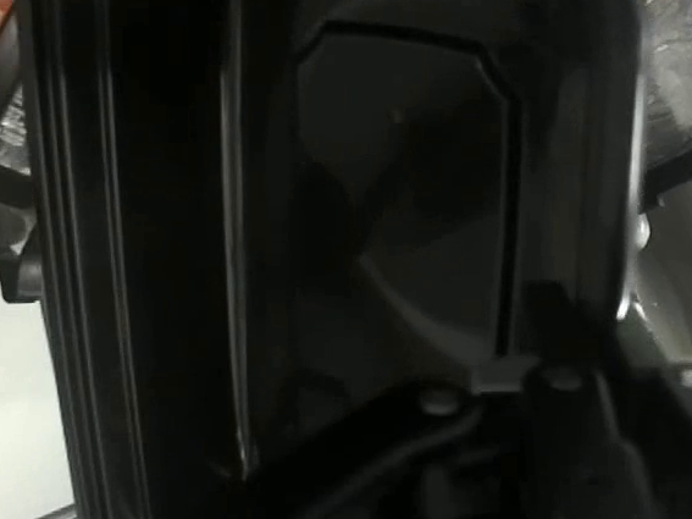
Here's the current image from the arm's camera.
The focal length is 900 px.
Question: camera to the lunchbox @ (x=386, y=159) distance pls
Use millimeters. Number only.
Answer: 242

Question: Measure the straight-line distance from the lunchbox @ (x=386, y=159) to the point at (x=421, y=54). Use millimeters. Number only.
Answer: 30

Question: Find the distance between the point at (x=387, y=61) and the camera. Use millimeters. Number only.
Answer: 231

